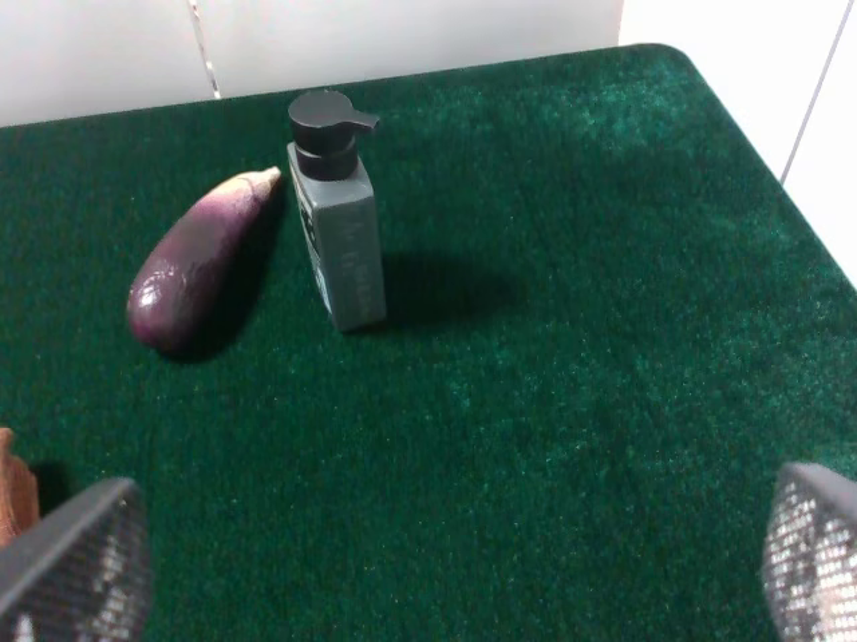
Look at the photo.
### Do you know how wide the eggplant is in m?
roughly 0.044 m

### depth from camera for the bottle
In m, please.
The bottle sits about 0.430 m away.

### Tell me the distance from the viewpoint to the eggplant. In m, please.
Close to 0.481 m.

### What's the distance between the bottle at pixel (338, 233) and the eggplant at pixel (198, 260) in m?
Roughly 0.102 m in a straight line.

